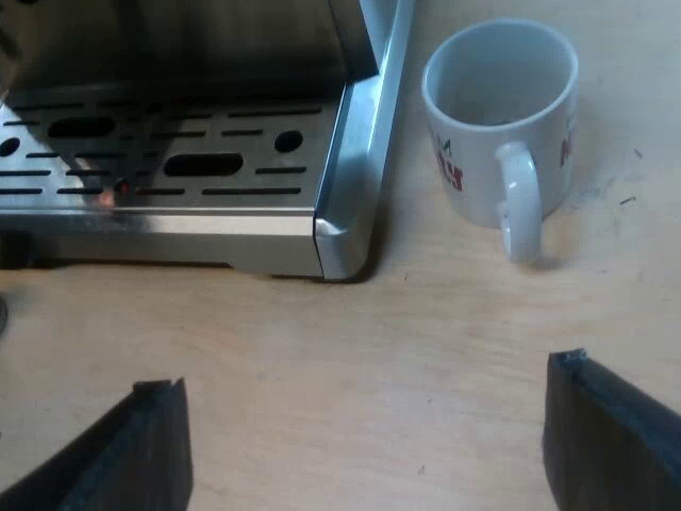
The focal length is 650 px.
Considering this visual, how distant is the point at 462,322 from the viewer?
0.388m

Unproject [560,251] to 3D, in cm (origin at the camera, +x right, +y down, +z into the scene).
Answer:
(12.8, -0.9, 39.6)

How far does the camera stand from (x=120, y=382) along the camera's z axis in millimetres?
422

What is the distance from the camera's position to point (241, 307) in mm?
430

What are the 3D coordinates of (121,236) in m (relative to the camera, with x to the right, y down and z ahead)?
(-0.149, -0.020, 0.428)

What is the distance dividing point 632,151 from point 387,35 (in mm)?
180

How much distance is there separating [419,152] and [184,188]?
6.47 inches

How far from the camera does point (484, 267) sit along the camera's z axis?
1.322 feet

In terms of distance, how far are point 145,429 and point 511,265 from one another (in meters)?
0.332

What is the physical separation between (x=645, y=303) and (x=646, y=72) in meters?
0.179

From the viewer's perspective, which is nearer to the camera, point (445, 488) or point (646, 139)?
point (445, 488)

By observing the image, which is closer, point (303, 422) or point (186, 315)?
point (303, 422)

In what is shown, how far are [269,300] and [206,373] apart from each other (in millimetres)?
61

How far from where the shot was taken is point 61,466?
0.265ft

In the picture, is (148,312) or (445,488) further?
(148,312)

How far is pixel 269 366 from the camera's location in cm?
40.3

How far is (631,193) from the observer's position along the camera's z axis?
0.406 metres

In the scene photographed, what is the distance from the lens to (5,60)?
1.575 feet

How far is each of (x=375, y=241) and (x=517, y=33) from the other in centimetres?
15.2

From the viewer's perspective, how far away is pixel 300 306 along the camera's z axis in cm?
42.0

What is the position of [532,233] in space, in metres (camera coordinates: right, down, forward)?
(0.096, -0.018, 0.342)

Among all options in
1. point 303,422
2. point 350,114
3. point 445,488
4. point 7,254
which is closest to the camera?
point 445,488

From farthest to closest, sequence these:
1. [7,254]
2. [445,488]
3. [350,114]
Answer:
[7,254] > [350,114] > [445,488]
